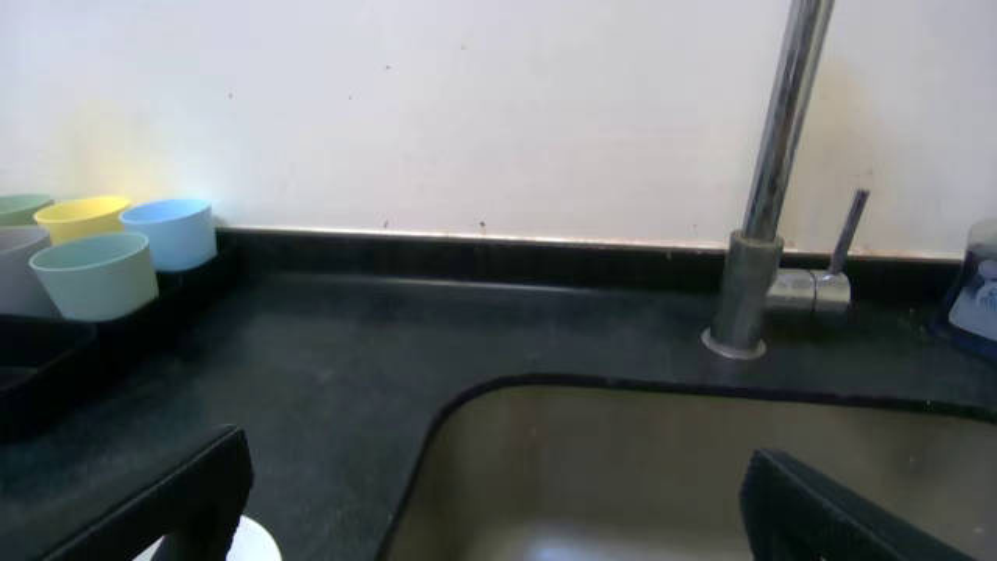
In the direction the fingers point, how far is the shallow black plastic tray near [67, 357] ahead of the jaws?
Ignoring sideways offset, the shallow black plastic tray near [67, 357] is ahead of the fingertips along the gripper's axis by 20.3 centimeters.

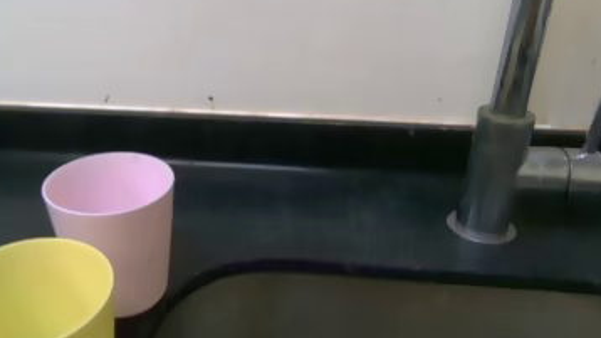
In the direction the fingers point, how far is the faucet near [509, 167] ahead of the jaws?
Ignoring sideways offset, the faucet near [509, 167] is ahead of the fingertips along the gripper's axis by 26.0 centimeters.

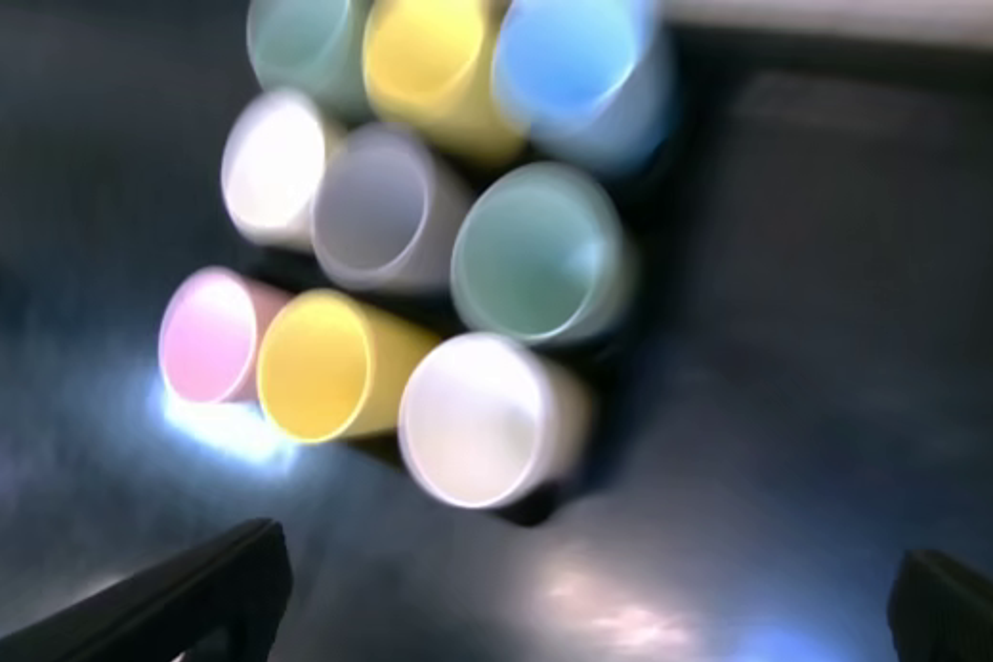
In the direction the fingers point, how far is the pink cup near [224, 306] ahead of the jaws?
Ignoring sideways offset, the pink cup near [224, 306] is ahead of the fingertips along the gripper's axis by 25.1 centimeters.

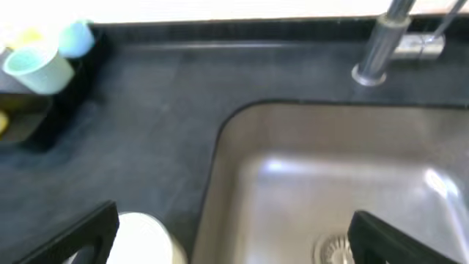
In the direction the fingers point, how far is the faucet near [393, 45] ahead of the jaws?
Ignoring sideways offset, the faucet near [393, 45] is ahead of the fingertips along the gripper's axis by 26.2 centimeters.

